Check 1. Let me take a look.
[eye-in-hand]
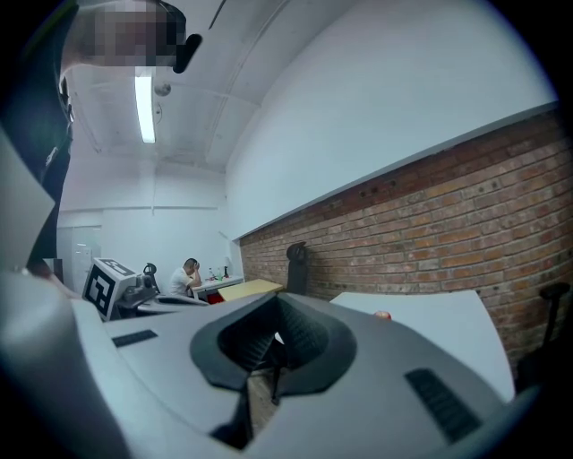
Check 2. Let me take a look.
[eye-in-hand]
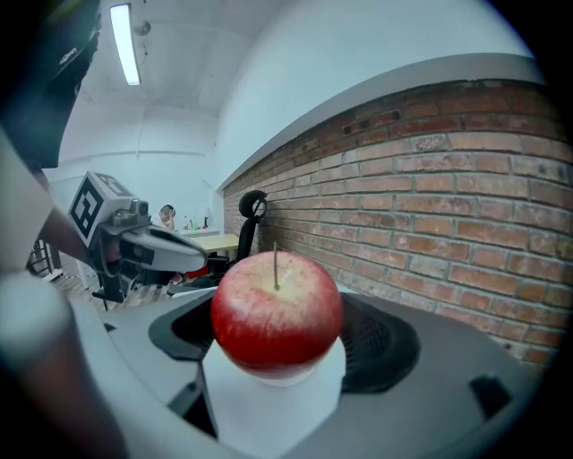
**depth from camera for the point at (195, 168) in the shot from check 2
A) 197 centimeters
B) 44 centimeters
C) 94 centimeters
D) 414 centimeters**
A) 197 centimeters

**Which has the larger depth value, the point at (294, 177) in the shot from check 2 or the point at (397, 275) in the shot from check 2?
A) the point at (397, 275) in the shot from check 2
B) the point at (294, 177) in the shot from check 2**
B) the point at (294, 177) in the shot from check 2

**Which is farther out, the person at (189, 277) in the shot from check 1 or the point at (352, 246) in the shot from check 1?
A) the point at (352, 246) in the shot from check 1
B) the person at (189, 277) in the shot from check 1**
B) the person at (189, 277) in the shot from check 1

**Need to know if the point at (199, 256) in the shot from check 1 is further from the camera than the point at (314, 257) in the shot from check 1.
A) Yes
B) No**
A) Yes

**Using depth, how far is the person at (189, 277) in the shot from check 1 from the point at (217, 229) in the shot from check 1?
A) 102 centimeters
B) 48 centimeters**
A) 102 centimeters

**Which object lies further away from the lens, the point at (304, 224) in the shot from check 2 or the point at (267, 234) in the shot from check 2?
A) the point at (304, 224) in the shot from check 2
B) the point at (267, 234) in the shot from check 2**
B) the point at (267, 234) in the shot from check 2

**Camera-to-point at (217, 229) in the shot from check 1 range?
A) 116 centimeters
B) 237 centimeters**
B) 237 centimeters

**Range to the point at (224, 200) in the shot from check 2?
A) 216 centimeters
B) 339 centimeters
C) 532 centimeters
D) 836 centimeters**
A) 216 centimeters

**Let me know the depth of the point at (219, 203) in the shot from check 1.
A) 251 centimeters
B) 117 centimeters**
A) 251 centimeters

